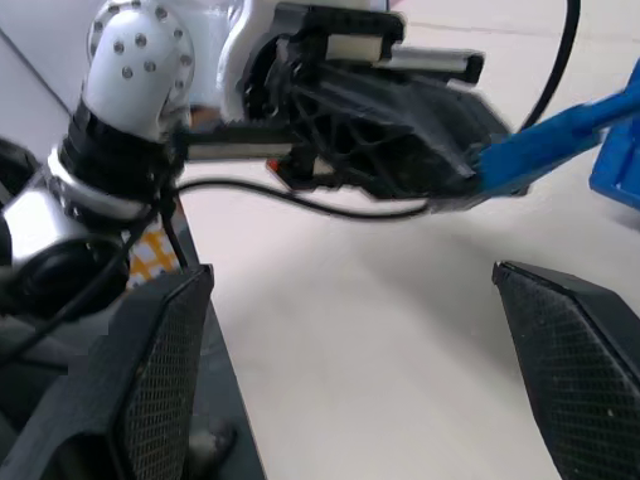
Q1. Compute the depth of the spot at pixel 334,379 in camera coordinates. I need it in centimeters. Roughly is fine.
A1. 28 centimeters

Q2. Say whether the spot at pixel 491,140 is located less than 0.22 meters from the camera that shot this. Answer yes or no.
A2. Yes

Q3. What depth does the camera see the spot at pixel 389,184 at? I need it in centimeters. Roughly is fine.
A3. 12 centimeters

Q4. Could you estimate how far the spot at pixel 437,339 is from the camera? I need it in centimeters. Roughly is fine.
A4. 27 centimeters

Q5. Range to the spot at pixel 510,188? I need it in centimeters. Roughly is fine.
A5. 10 centimeters

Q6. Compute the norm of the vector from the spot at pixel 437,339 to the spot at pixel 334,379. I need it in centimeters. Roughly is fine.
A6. 6 centimeters

